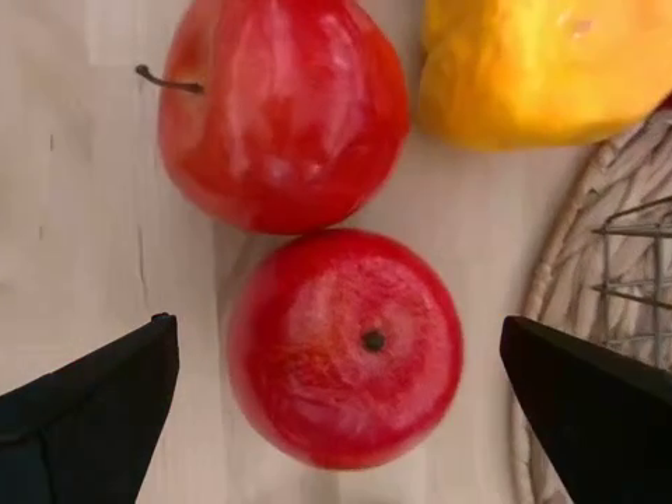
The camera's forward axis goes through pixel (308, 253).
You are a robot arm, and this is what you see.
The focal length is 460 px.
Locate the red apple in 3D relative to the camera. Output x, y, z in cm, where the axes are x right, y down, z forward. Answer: (1.1, 2.5, 12.4)
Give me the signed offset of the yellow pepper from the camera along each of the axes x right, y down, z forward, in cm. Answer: (7.3, -5.4, 12.8)
